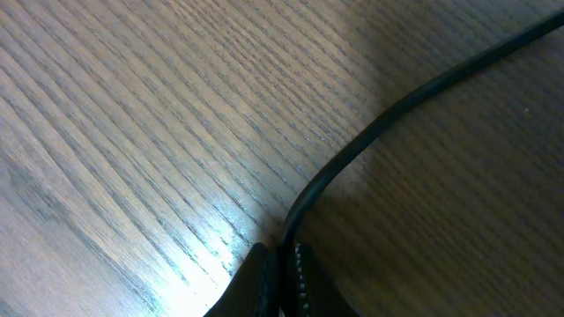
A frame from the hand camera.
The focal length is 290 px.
Input: Estimate the camera's range to point (461, 290). (in inches) Return JSON.
Output: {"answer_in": 3.6}
Input: Quick one: depth of point (279, 212)? (in inches) Return JSON.
Output: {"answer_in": 3.9}
Input: Calculate the distance from point (461, 290) to point (81, 200). (in inches) Return JSON.
Output: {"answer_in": 5.4}
